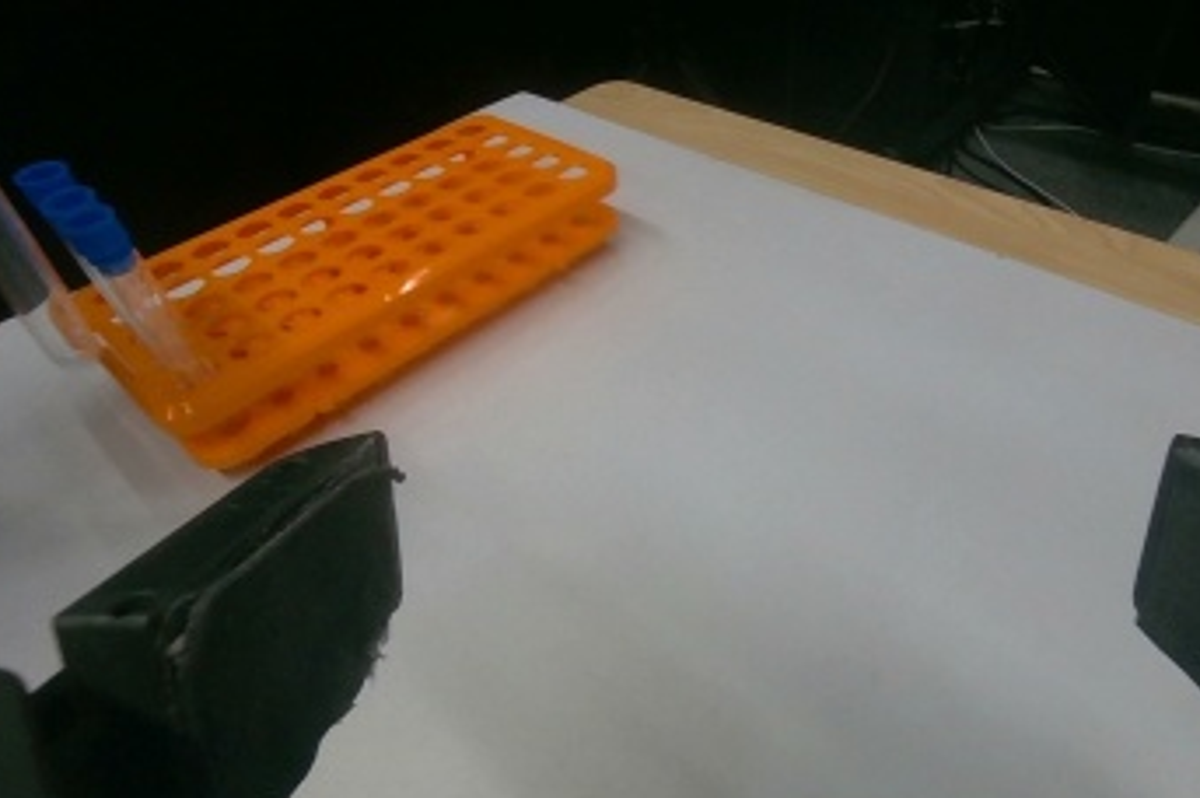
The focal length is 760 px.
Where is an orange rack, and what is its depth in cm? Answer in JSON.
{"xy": [327, 288], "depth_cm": 33.5}
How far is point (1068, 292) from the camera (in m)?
0.375
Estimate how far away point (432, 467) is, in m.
0.320
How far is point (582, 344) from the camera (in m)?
0.371
